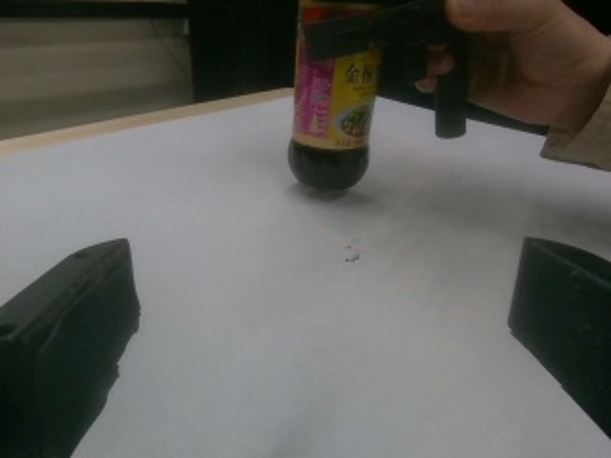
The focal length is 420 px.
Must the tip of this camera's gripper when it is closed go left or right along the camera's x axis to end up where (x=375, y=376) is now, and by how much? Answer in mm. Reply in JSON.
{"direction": "right", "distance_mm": 29}

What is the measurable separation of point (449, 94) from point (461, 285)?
14.4 cm

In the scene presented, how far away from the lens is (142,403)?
0.167m

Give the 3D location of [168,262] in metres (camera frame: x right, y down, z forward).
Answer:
(-0.084, 0.020, 0.250)

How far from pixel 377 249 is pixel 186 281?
12.8cm

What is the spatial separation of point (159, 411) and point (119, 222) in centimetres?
15.6

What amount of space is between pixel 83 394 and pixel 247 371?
0.124 m

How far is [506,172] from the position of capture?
0.430 meters

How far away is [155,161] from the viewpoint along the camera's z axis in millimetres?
372

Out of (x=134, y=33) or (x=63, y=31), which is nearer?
(x=63, y=31)

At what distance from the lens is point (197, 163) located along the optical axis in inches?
14.88

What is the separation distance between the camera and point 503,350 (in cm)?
21.6

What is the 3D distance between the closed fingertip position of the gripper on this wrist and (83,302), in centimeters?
6.1

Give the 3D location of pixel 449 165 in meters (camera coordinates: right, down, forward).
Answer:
(0.147, -0.065, 0.433)

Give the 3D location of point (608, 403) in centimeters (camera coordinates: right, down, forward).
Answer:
(5.2, 3.0, 7.4)

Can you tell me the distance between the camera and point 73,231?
0.875ft

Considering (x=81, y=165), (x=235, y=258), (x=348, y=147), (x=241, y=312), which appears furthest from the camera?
(x=81, y=165)

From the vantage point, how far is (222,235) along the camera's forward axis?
0.918ft

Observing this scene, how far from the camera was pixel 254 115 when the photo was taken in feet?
1.705

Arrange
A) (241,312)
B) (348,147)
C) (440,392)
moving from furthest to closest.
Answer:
(348,147) > (241,312) > (440,392)

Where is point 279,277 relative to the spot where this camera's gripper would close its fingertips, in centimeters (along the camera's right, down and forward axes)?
(-1.9, 2.1, 13.3)

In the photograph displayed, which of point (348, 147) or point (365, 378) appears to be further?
point (348, 147)

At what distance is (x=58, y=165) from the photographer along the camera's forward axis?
0.347m

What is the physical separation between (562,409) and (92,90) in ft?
5.559

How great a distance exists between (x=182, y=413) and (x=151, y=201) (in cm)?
18.7

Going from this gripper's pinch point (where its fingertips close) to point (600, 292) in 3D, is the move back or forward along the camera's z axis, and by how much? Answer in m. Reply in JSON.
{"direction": "back", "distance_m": 0.039}
